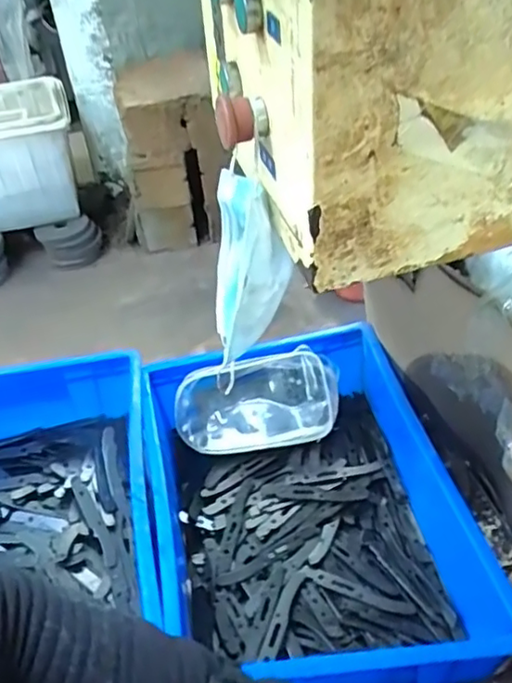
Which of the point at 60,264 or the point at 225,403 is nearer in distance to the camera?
the point at 225,403

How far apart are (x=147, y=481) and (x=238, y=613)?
0.163m

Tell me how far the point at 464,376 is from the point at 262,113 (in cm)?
32.4

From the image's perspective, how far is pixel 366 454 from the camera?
0.752 m

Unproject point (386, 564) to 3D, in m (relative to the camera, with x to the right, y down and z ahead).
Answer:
(0.141, 0.241, 0.660)

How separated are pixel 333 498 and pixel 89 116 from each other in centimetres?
200.9

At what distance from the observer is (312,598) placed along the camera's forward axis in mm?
631

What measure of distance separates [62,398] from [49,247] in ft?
4.980

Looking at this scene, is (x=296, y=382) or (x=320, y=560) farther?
(x=296, y=382)

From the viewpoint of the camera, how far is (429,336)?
645 millimetres

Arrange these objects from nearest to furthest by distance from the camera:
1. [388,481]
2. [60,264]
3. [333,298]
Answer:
[388,481]
[333,298]
[60,264]

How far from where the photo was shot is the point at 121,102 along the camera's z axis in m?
2.125

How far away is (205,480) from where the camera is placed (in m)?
0.734

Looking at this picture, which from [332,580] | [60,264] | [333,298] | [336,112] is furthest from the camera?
[60,264]

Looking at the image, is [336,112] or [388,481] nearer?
[336,112]

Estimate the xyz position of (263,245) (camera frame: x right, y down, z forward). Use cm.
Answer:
(0.6, -7.4, 47.2)

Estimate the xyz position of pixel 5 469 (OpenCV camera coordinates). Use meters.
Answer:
(-0.316, 0.161, 0.771)

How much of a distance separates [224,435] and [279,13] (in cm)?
50.2

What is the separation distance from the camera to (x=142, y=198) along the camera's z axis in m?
2.192

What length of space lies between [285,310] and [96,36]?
1087mm

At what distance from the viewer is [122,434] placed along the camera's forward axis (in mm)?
800

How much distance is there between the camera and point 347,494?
0.713 m

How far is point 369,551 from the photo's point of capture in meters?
0.674
